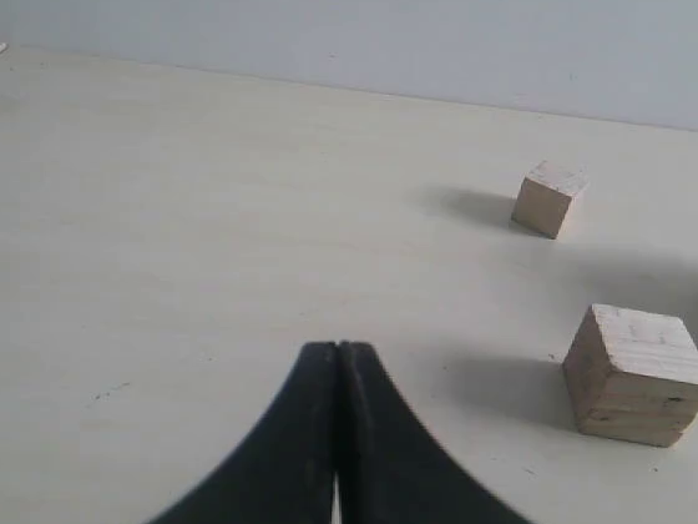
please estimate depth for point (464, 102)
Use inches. It's 26.3 in away.
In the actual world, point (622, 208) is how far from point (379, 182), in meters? roughly 0.207 m
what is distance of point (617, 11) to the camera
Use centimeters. Around 59.9 cm.
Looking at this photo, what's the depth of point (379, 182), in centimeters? Approximately 51.7 cm.
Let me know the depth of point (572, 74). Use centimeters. I'd estimate 64.2 cm.
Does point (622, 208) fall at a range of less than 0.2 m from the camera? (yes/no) No.
